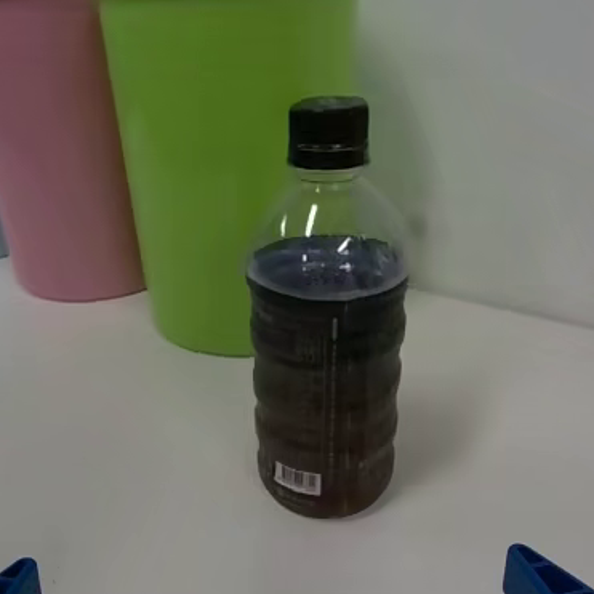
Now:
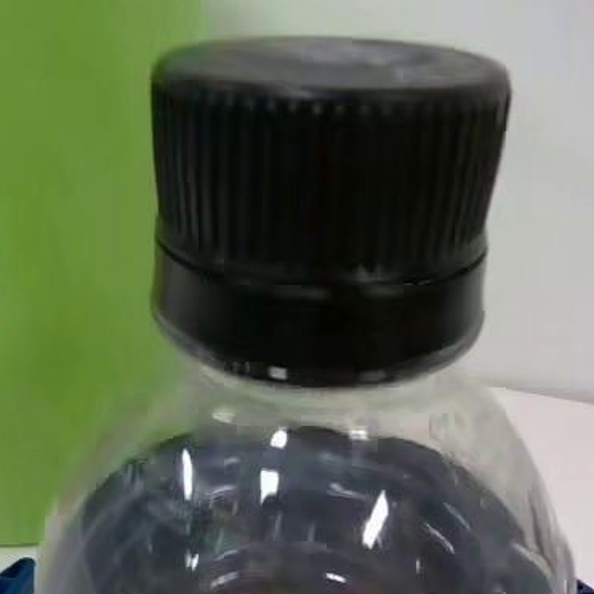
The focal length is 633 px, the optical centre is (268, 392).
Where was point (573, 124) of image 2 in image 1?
[592, 138]
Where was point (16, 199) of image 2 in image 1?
[253, 164]
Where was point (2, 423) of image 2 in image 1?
[229, 278]
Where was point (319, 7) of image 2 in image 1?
[433, 67]
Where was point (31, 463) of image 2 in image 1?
[239, 304]
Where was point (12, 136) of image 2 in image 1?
[255, 136]
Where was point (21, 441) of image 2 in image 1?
[236, 290]
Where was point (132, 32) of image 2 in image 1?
[312, 90]
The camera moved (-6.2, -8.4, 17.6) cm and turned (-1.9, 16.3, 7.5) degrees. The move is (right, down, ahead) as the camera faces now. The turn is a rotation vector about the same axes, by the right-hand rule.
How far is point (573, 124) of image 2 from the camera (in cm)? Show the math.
In image 1: (592, 138)
Lens distortion: small
Corrected for the turn = (592, 138) rotated by (1.9, -16.3, -7.5) degrees = (359, 111)
Shift in x = 359 − 573 = -214 px
Pixels from centre = 359 − 268 = 91 px
Depth = (focal length × move right − pixels from centre × move ahead) / shift = (633 × (-6.2) − 91 × 17.6) / (-214) = (-3924.6 − 1601.6) / (-214) = -5526.2 / (-214) = 25.8 cm
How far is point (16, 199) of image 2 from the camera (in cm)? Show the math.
In image 1: (253, 164)
Lens distortion: small
Corrected for the turn = (253, 164) rotated by (1.9, -16.3, -7.5) degrees = (31, 143)
Shift in y = 143 − 199 = -56 px
Pixels from centre = 143 − 392 = -249 px
Depth = (focal length × move down − pixels from centre × move ahead) / shift = (633 × (-8.4) − (-249) × 17.6) / (-56) = (-5317.2 − (-4382.4)) / (-56) = -934.8 / (-56) = 16.7 cm
